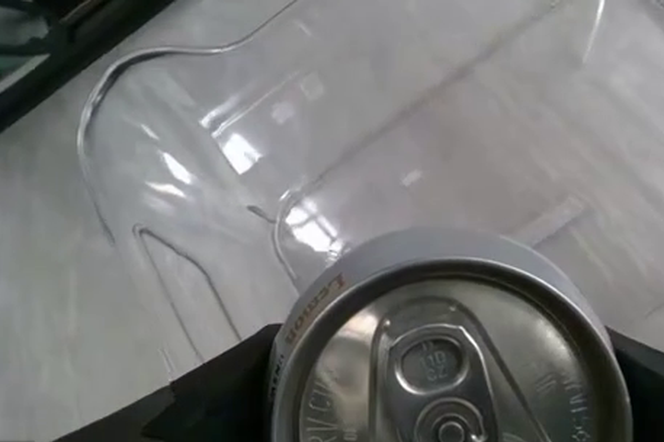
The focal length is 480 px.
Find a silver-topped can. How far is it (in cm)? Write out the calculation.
Location: (449, 419)
Endpoints: (275, 376), (619, 374)
Span in pixels = √((619 − 275)² + (376 − 374)²) = 344 px
True span ≈ 5.5 cm
Distance from the camera = focal length × true span ÷ span in pixels = 480 × 5.5 ÷ 344 = 7.7 cm
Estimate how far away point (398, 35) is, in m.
0.254
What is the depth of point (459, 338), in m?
0.074
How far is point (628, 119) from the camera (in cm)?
21.9
